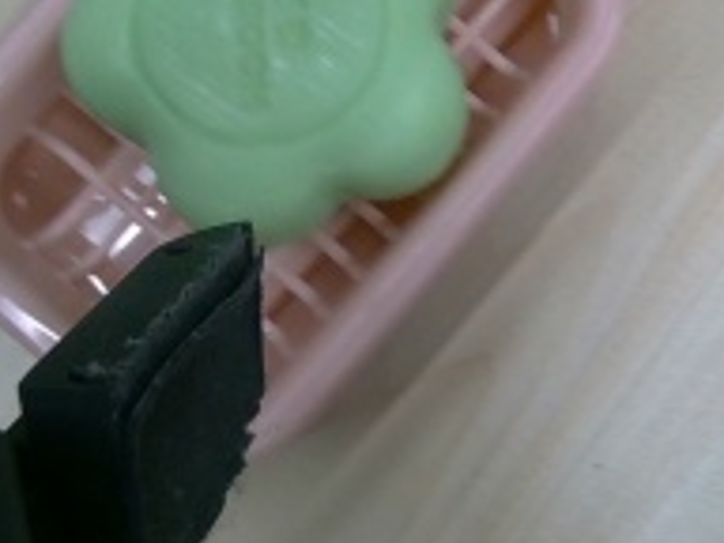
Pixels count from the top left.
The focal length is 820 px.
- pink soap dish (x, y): (480,171)
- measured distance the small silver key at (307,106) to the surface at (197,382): not found
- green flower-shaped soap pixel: (265,35)
